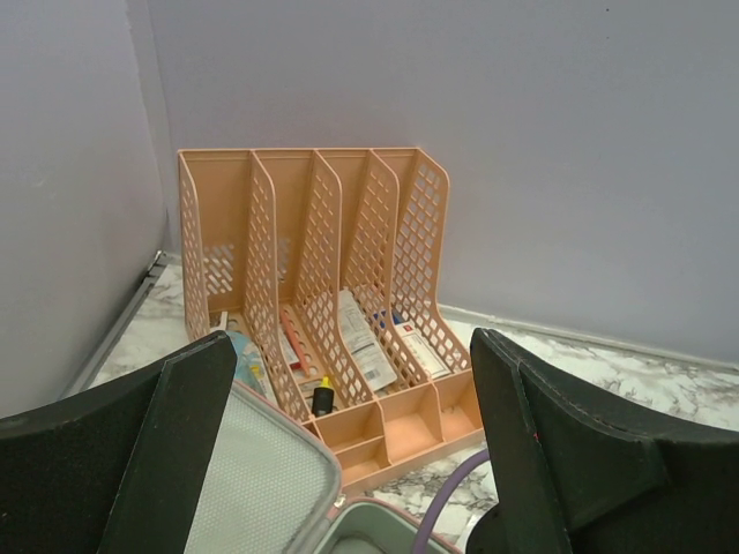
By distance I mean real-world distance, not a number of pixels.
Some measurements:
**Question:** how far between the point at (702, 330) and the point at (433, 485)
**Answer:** ~64.4 cm

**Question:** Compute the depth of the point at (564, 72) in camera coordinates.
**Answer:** ~57.7 cm

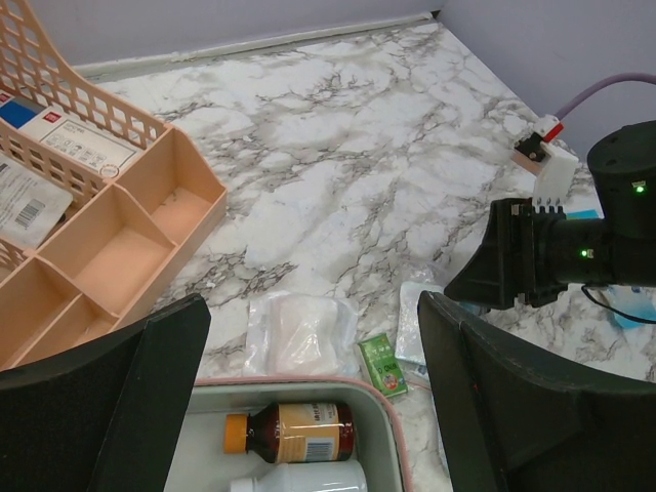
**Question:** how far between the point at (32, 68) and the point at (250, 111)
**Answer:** ~23.4 cm

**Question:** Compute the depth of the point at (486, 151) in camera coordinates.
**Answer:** ~62.0 cm

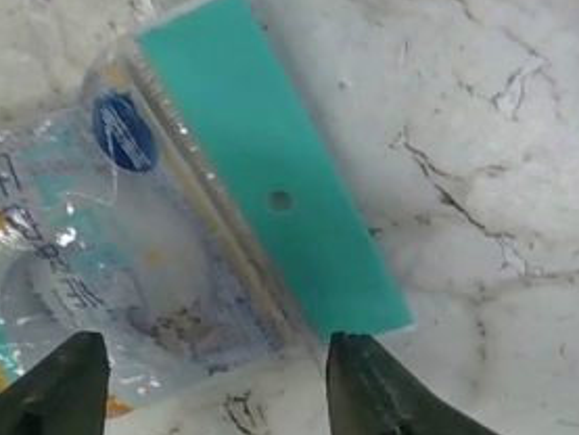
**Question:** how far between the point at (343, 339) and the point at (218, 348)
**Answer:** ~4.1 cm

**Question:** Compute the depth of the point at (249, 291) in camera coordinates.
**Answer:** ~16.2 cm

